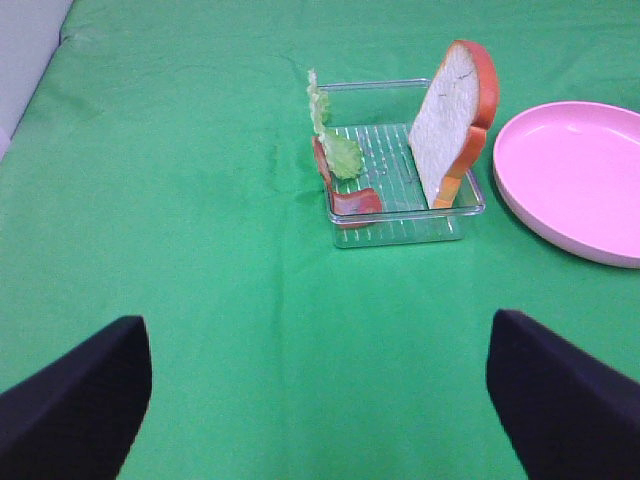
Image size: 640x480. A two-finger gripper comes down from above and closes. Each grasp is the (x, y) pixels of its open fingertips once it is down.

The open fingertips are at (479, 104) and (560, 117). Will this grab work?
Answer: No

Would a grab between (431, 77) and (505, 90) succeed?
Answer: Yes

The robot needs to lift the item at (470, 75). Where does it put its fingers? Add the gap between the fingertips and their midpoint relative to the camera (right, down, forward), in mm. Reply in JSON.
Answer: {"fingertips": [[417, 62], [504, 78]], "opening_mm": 76, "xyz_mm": [126, -131, 440]}

